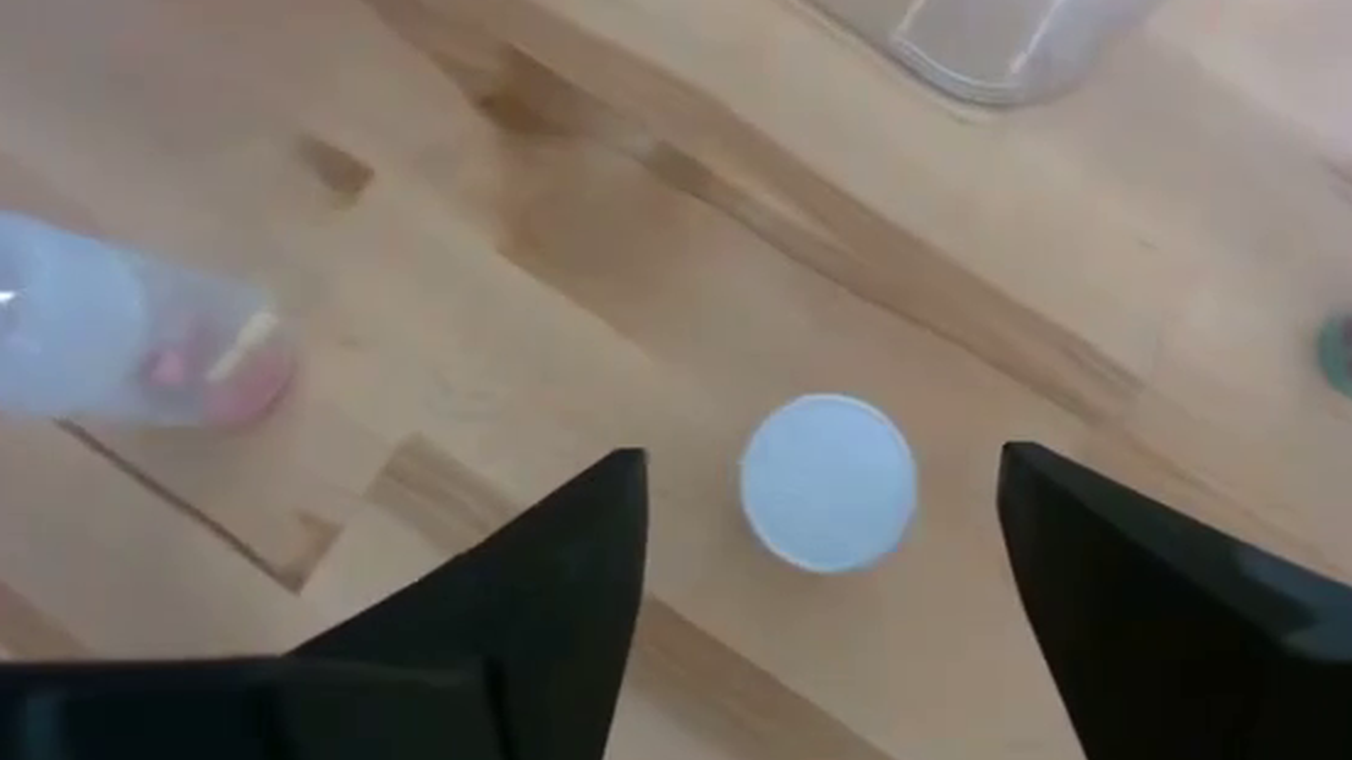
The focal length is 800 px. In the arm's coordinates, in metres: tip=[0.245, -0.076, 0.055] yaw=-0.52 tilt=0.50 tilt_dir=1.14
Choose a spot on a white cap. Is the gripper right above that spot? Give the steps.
White cap: at (827, 477)
Going straight down, the gripper lands at: (843, 492)
Gap right in the picture ≈ -0.002 m
Gap up in the picture ≈ 0.002 m
Picture right, in the arm's axes = (cos(yaw), sin(yaw)) = (cos(-0.52), sin(-0.52)) = (0.868, -0.497)
Picture up, in the arm's axes = (-sin(yaw), cos(yaw)) = (0.497, 0.868)
Move = gap right × picture right + gap up × picture up = -0.002 × (0.868, -0.497) + 0.002 × (0.497, 0.868) = (-0.001, 0.003) m
Target = tip + move = (0.245, -0.076) + (-0.001, 0.003) = (0.244, -0.073) m
Distance to move = √((-0.001)² + 0.003²) = 0.003 m
Lined up (within 0.02 m)? 0.003 < 0.02, so yes
